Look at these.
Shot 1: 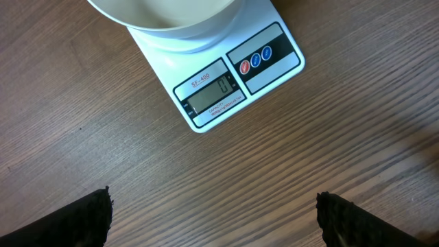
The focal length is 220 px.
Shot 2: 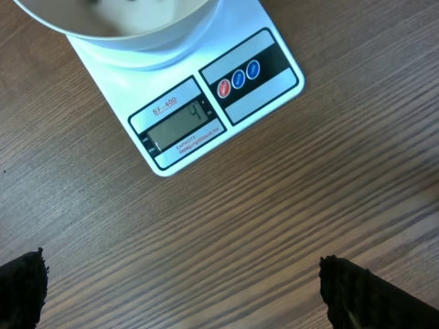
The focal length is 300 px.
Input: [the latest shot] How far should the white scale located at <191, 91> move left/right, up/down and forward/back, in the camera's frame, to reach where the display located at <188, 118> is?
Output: 2 mm to the left; 23 mm down; 3 mm forward
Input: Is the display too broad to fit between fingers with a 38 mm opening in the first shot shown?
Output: No
